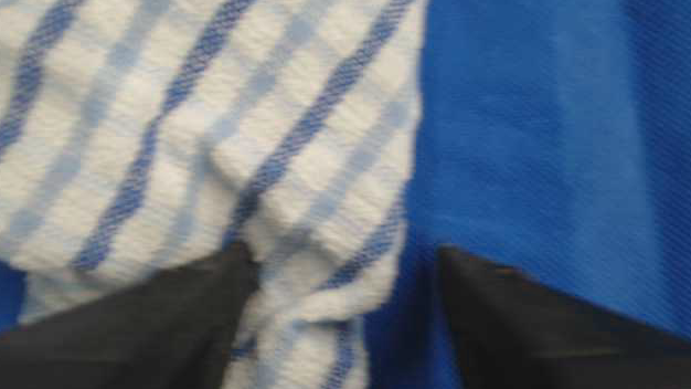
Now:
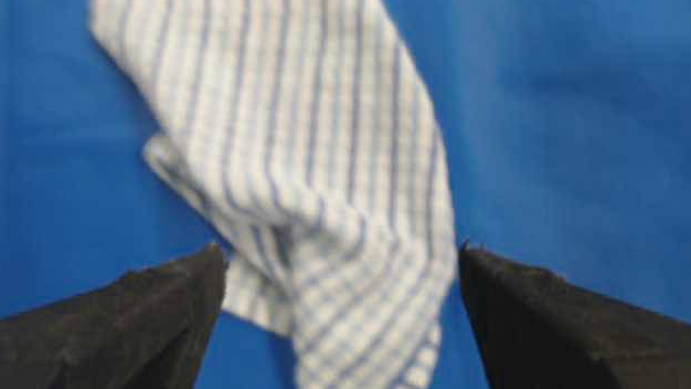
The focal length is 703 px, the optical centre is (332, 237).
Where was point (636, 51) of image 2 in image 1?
out of view
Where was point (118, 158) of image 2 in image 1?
out of view
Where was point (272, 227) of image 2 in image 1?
out of view
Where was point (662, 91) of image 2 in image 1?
out of view
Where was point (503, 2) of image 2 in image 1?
out of view
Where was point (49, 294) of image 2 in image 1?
out of view
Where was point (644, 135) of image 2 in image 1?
out of view
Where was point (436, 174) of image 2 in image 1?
out of view
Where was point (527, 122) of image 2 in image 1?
out of view
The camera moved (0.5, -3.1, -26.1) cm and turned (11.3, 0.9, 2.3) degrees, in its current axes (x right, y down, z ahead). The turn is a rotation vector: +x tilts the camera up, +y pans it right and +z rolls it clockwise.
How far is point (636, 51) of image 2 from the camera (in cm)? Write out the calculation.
Same point in image 1: out of view, so can't triangulate
Estimated depth ~ 47.9 cm
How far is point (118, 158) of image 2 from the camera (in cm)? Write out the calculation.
Same point in image 1: out of view, so can't triangulate
Estimated depth ~ 46.9 cm
